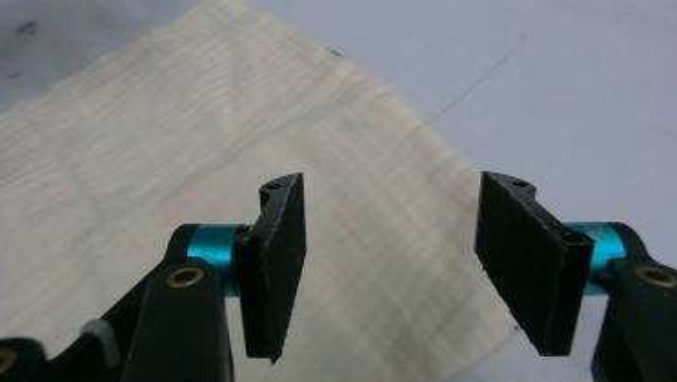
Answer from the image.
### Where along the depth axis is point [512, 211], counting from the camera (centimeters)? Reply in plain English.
Approximately 8.7 centimeters.

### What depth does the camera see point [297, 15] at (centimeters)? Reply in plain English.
Close to 26.4 centimeters.

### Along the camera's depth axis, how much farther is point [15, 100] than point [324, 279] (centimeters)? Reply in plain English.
10.0 centimeters.

